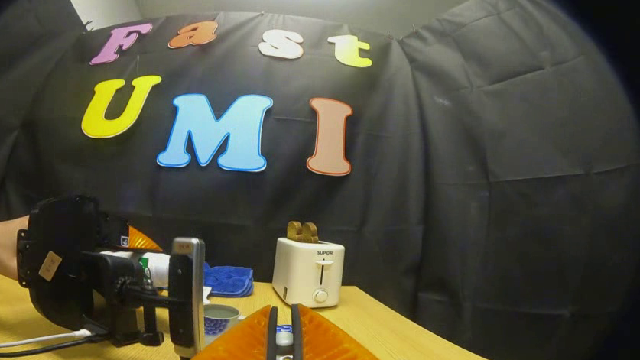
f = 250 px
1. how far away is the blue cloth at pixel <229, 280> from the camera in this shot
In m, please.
0.515m
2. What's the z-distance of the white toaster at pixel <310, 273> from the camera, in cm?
46.4cm
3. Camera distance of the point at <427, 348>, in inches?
10.1in
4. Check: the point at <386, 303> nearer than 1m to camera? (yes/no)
yes
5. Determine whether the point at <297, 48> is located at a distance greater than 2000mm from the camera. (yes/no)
no
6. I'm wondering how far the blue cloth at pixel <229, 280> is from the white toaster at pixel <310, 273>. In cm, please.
21.7cm
